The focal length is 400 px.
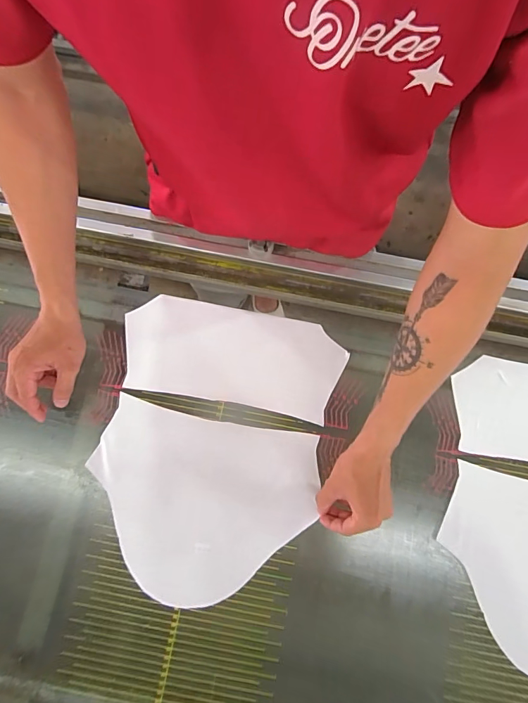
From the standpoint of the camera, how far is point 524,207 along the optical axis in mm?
293

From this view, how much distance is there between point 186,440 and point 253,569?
193mm

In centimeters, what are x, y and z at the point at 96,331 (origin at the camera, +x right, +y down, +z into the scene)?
(-26.2, -3.1, 62.5)

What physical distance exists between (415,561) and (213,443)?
1.039ft

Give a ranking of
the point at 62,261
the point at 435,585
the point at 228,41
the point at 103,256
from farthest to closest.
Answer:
the point at 103,256, the point at 435,585, the point at 62,261, the point at 228,41

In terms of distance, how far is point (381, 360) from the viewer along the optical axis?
0.62 meters

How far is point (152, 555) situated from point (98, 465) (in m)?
0.14

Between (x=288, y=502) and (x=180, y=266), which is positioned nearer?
(x=288, y=502)

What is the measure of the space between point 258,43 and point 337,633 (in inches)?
24.59

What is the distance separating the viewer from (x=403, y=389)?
0.44 m

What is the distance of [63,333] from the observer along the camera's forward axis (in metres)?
0.50

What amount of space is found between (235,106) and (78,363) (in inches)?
14.85

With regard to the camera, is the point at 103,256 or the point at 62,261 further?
the point at 103,256

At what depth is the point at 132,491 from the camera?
54.2cm

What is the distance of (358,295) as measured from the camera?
616mm

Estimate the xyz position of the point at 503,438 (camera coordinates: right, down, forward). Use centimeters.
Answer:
(34.6, 12.6, 57.9)

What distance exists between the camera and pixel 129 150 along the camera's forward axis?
147.7cm

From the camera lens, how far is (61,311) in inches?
19.40

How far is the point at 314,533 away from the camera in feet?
1.79

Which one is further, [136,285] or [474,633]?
[136,285]

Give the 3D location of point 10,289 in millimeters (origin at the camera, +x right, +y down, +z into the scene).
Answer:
(-385, -95, 608)

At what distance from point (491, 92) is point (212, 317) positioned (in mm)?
434

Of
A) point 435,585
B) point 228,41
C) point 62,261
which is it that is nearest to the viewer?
point 228,41
